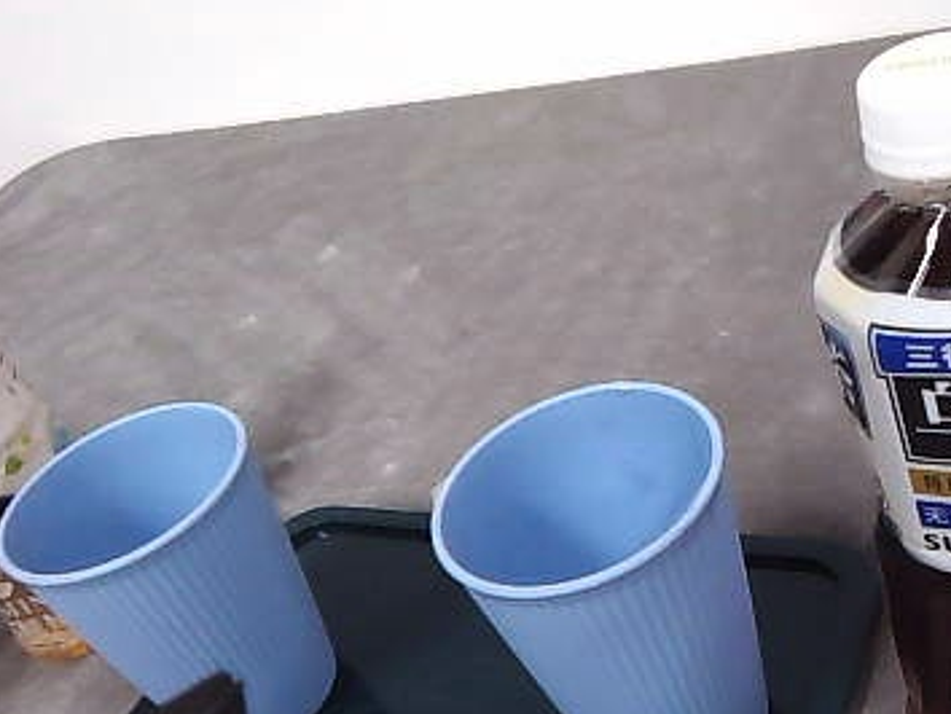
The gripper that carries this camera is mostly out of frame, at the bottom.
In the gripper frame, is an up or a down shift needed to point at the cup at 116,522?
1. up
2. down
2
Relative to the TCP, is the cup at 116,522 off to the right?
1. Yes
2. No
2
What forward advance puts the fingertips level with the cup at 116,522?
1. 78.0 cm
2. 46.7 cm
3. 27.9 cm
3
